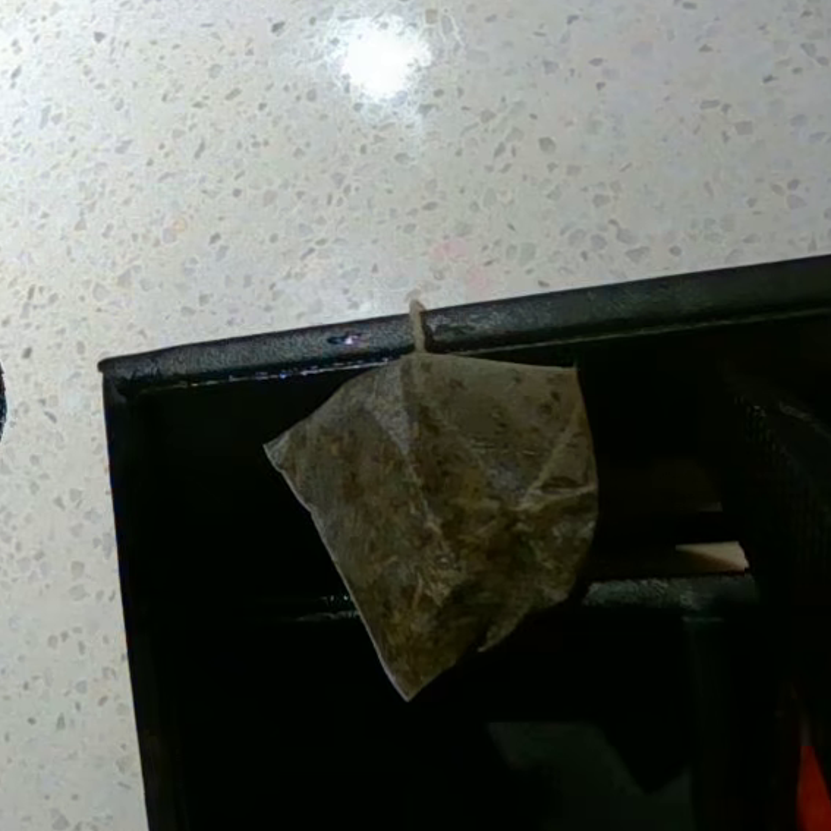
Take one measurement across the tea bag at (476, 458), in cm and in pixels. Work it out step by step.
Actual size ≈ 3.9 cm
Edge pixels: (328, 553), (581, 393)
Size in pixels = sqrt((581 - 328)^2 + (553 - 393)^2) = 299 px
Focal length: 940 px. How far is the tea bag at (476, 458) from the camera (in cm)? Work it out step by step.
Depth = focal length * actual size / size in pixels = 940 * 3.9 / 299 = 12.3 cm
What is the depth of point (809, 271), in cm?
11.0
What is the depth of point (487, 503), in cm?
11.7
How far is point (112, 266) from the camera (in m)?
0.255
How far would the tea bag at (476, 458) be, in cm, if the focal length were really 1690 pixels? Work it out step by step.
Depth = focal length * actual size / size in pixels = 1690 * 3.9 / 299 = 22.0 cm
